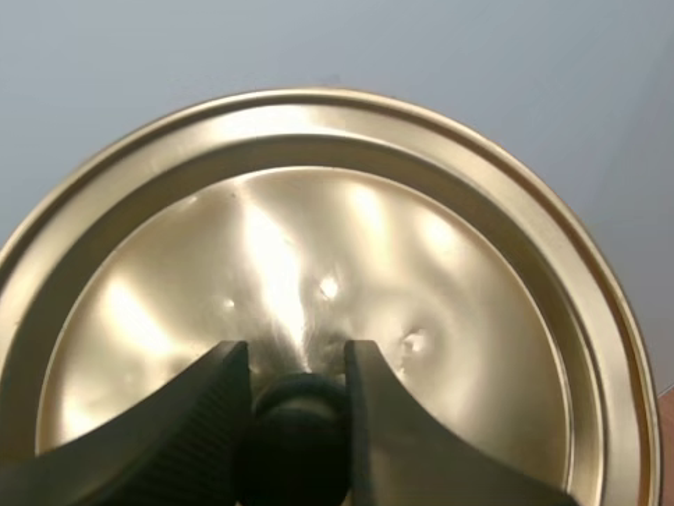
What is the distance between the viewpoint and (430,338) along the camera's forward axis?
5.41 inches

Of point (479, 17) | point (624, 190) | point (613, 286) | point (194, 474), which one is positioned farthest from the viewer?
point (624, 190)

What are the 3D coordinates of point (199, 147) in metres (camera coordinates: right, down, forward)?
(-0.035, -0.027, 0.137)

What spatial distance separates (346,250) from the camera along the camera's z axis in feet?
0.456

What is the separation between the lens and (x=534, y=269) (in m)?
0.131

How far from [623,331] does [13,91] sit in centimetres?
30.5

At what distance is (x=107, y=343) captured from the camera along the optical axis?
145 millimetres

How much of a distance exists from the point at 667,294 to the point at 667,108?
0.629 feet

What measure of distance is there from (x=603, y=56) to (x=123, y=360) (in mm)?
385

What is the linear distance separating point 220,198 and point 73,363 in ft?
0.192

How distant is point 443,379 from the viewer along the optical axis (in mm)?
137

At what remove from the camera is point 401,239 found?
0.138 m

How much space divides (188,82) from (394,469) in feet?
0.942

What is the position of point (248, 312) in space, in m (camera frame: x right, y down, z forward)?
(-0.022, 0.015, 0.139)

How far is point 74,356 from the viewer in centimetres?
14.6

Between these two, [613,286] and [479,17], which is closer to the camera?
[613,286]

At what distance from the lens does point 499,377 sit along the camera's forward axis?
0.136 m

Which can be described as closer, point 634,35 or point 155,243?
point 155,243

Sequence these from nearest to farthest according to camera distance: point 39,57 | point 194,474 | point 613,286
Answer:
point 194,474 → point 613,286 → point 39,57

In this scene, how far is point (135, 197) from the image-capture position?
0.459 ft

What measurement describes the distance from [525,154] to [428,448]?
1.192 ft

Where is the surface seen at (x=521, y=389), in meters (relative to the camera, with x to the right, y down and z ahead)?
(0.046, 0.034, 0.135)

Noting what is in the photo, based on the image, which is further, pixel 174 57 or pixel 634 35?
pixel 634 35
